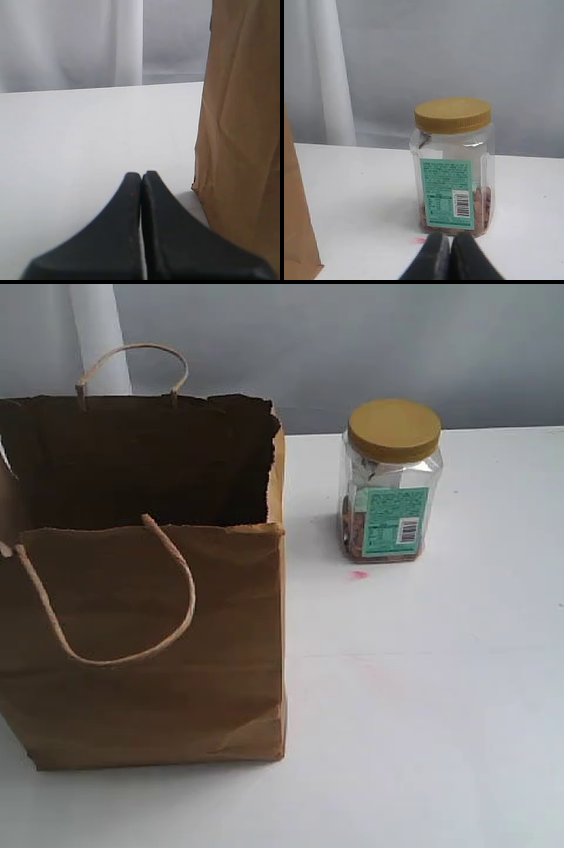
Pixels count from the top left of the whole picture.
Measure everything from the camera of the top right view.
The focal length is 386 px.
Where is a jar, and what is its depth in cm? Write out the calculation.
Location: (454, 168)
Opposite edges: (452, 97), (452, 234)
Size in the image = 234 - 97 = 137 px
Actual size ≈ 17.3 cm
Distance from the camera = focal length * actual size / size in the image = 386 * 17.3 / 137 = 48.7 cm
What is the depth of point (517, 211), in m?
0.54
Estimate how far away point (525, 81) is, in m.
0.77
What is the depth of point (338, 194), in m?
0.62
